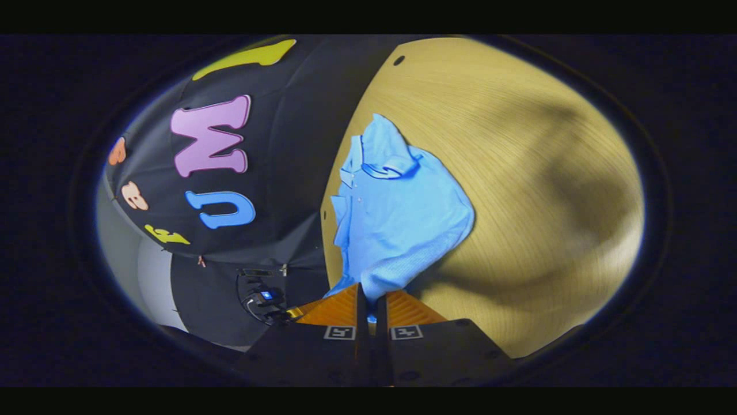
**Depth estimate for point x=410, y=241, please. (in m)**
Approximately 0.231 meters

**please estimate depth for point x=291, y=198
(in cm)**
Approximately 78.1 centimeters

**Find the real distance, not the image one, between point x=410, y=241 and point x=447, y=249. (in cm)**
Approximately 7.7 centimeters

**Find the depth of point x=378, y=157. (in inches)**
Approximately 12.6 inches

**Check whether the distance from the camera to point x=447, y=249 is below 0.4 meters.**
Yes

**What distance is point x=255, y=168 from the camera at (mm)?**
Approximately 566 millimeters

